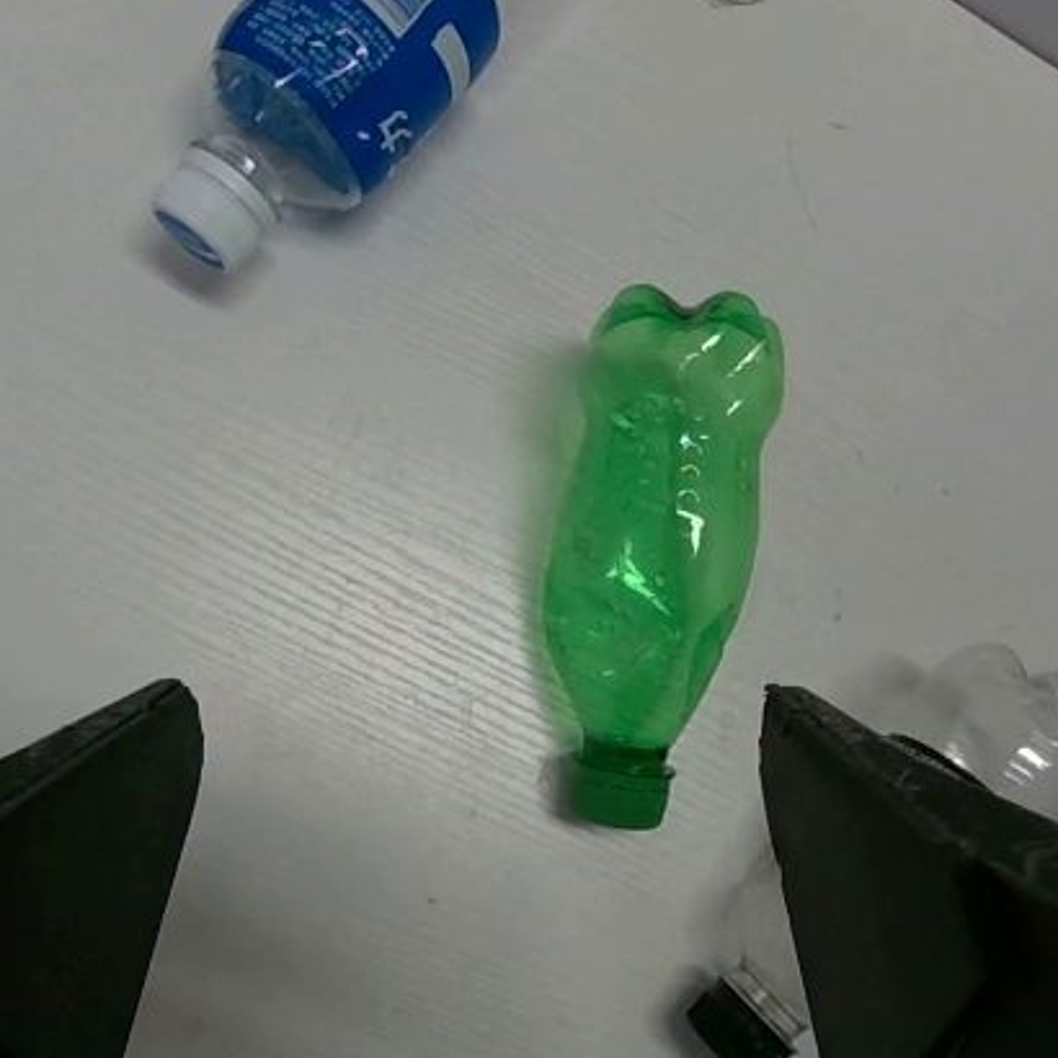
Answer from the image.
**To stack the blue-labelled bottle at (339, 65) on top of the green bottle at (682, 383), which way across the picture must the blue-labelled bottle at (339, 65) be moved, left or right?**
right

**Which direction, right or left in the image, do you nudge the green bottle at (682, 383) to move it farther from the blue-labelled bottle at (339, 65)?**
right

**If a gradient fades the image to black at its bottom edge, which of the green bottle at (682, 383) or the blue-labelled bottle at (339, 65) would be dimmed more?**
the green bottle

